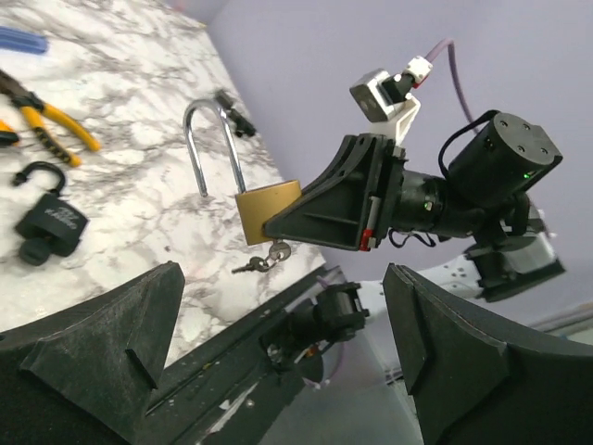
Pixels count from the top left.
The gripper needs to line up with the black padlock at pixel (52, 227); what side-to-side move does that take in cm?

left 24.3 cm

The black padlock at pixel (52, 227) — how far ahead of the fingertips along the approach axis in cm?

15.2 cm

I want to know how far the key at pixel (256, 264) is from the camera. Measure in cm.

34.3 cm

Is the key at pixel (256, 264) on the gripper's right or left side?

left

